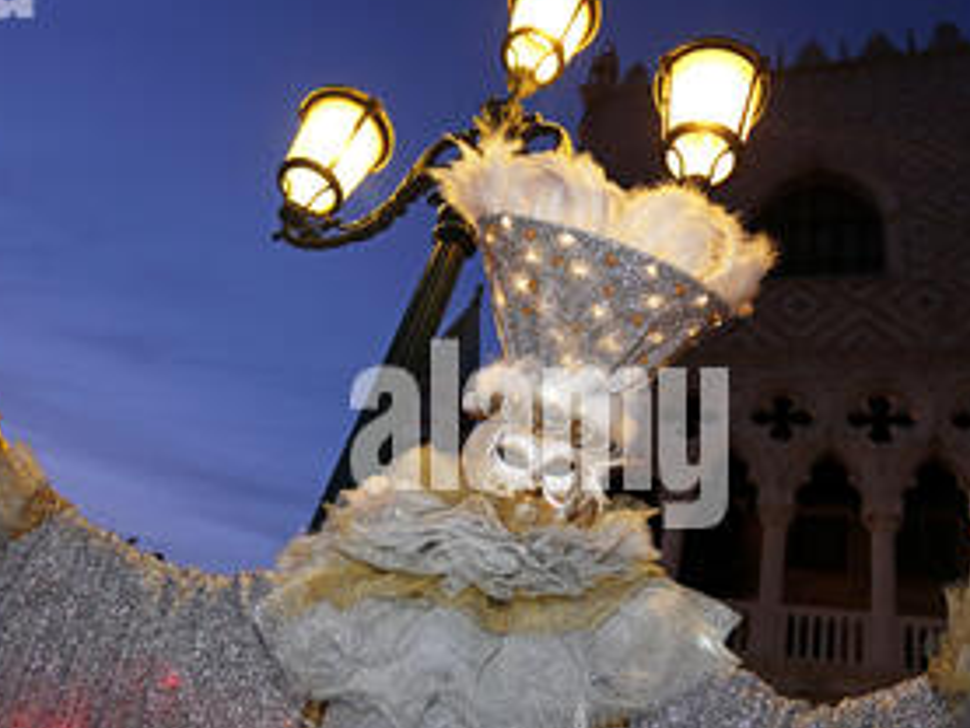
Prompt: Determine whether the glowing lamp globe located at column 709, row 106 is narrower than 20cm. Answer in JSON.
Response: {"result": false}

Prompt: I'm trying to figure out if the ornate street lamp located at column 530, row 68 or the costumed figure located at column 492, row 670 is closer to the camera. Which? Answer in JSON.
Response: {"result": "costumed figure"}

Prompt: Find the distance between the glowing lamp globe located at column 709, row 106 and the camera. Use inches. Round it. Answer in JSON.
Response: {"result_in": 106}

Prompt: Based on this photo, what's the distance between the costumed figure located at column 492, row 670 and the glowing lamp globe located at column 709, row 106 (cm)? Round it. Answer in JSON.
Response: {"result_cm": 188}

